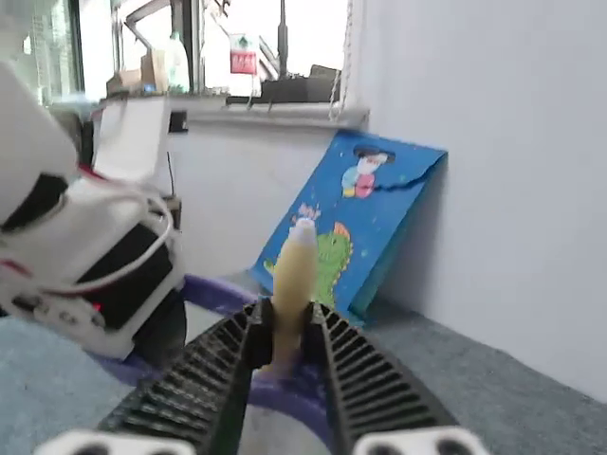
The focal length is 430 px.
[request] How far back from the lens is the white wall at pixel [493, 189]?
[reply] about 46.9 centimetres
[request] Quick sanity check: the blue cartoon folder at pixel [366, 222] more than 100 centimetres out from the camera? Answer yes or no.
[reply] no
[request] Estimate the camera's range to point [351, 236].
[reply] about 53.6 centimetres
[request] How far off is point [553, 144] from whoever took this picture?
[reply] about 41.6 centimetres
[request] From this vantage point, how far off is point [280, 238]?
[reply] about 62.8 centimetres
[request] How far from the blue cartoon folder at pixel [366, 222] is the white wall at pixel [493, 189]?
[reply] about 14.8 centimetres
